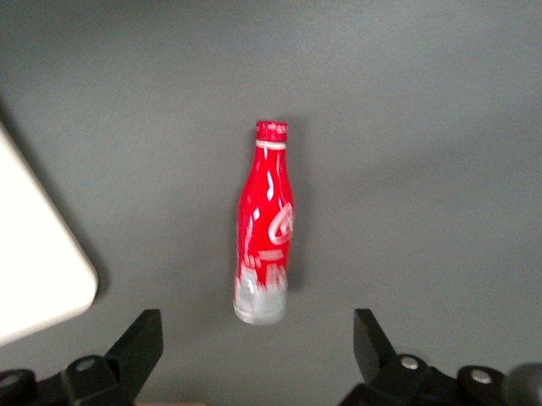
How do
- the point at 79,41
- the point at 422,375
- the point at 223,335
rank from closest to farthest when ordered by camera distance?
the point at 422,375 < the point at 79,41 < the point at 223,335

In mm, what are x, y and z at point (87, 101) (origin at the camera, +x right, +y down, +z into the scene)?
(-168, -92, 291)

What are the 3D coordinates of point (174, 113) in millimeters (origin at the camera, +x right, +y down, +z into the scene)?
(-91, -82, 297)

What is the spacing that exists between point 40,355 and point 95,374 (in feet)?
1.168

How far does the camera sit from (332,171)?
318 mm

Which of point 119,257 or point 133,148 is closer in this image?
point 133,148

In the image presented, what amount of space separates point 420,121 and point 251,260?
0.206 metres

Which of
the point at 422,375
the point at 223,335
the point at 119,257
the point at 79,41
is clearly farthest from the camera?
the point at 223,335

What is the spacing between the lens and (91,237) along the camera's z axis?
0.324 meters

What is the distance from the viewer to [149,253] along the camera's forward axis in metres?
0.331

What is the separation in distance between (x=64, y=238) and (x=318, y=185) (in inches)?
10.09

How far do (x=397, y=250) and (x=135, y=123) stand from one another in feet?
0.945

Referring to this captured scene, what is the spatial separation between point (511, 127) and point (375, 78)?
144 millimetres

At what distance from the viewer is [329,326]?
363 millimetres

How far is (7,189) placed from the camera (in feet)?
1.000

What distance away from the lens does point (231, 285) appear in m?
0.345

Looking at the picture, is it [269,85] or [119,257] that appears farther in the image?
[119,257]

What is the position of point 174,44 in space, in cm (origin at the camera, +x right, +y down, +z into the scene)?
(-8.7, -13.8, 28.1)

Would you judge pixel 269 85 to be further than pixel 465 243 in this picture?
No

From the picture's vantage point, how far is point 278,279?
0.301 metres

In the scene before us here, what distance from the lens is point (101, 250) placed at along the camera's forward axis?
1.078 feet

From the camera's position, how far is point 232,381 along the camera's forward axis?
0.376 m

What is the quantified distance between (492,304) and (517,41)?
27.1cm
